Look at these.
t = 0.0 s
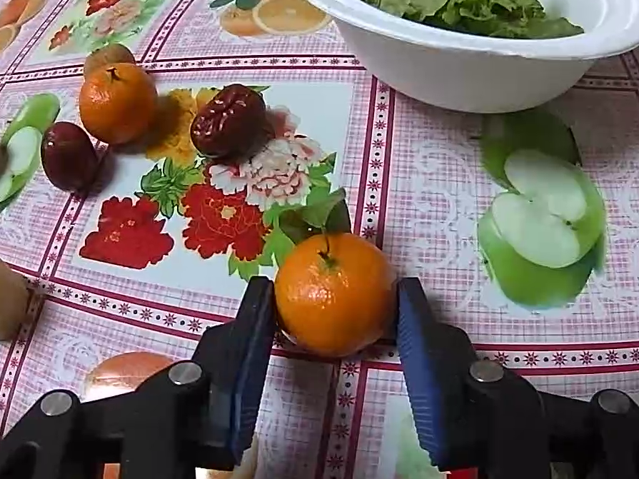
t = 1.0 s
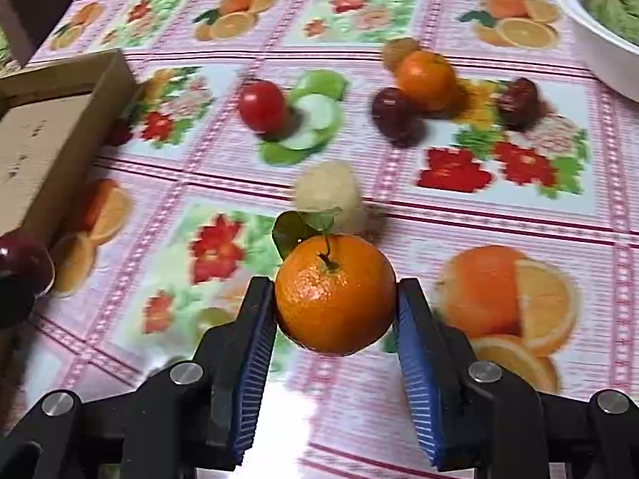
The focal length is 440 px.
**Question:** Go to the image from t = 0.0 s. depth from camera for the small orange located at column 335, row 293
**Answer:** 106 mm

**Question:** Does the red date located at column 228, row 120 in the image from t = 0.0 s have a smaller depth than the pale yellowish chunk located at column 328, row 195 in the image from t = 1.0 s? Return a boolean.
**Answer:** true

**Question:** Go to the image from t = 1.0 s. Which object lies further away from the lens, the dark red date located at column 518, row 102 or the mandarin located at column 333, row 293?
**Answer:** the dark red date

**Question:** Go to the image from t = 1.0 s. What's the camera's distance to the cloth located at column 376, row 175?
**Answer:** 232 mm

